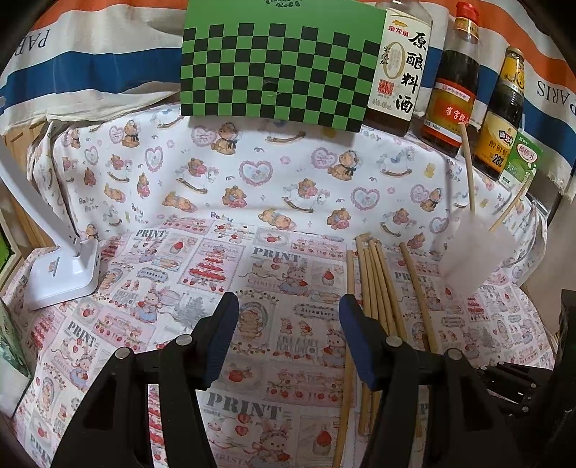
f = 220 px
What is the depth value of pixel [382, 354]? No need to be exact. Reply in plain English. Answer: Measured from the camera, pixel [382, 354] is 70 millimeters away.
Tell me the distance from the camera to pixel [400, 308]. No need to be exact. Reply in plain English. Answer: From the viewpoint of this photo, pixel [400, 308] is 211 millimeters away.
Guess how far pixel [148, 373] is from the lens. No need to be exact. Reply in plain English. Answer: Pixel [148, 373] sits 60 millimeters from the camera.
Is pixel [443, 255] or is the checkered board seen at [277, 68] the farther one from the camera? Reply in plain English. Answer: Between pixel [443, 255] and the checkered board seen at [277, 68], the object deeper in the scene is pixel [443, 255].
What's the straight distance from the checkered board seen at [277, 68] over to pixel [400, 308]? No need to be exact. Reply in plain English. Answer: A straight line from the checkered board seen at [277, 68] to pixel [400, 308] would be 264 millimeters long.
What distance is there between pixel [295, 411] and pixel [275, 304]? No need to be exact. Reply in plain English. Answer: The segment joining pixel [295, 411] and pixel [275, 304] has a length of 100 millimeters.
Can you tell me which is farther away, pixel [275, 304] or pixel [98, 222]? Reply in plain English. Answer: Of pixel [275, 304] and pixel [98, 222], the one sitting further away is pixel [98, 222].
At what distance from the camera does pixel [295, 411] appear? No need to be exact. Reply in plain English. Answer: The depth of pixel [295, 411] is 126 millimeters.
